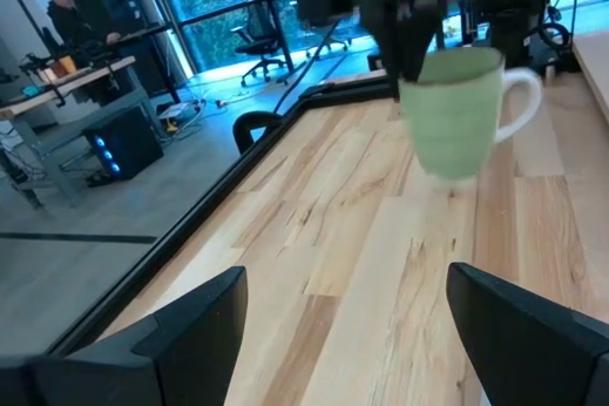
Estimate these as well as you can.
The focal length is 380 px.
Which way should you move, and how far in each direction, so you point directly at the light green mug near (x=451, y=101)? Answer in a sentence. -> Move 10.3 centimetres right and 3.7 centimetres up to align with the light green mug near (x=451, y=101).
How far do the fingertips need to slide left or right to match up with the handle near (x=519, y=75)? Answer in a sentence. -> That's 16.6 centimetres right.
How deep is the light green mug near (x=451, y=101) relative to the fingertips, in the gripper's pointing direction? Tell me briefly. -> The light green mug near (x=451, y=101): 22.2 centimetres.
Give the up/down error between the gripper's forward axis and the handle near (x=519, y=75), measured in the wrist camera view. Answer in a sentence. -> Jog 5.8 centimetres up.
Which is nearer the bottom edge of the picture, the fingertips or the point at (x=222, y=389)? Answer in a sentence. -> The point at (x=222, y=389) is closer to the bottom edge than the fingertips.
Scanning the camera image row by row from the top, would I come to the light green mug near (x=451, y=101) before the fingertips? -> Yes.
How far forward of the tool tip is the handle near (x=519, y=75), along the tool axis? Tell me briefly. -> About 24.5 centimetres, forward only.
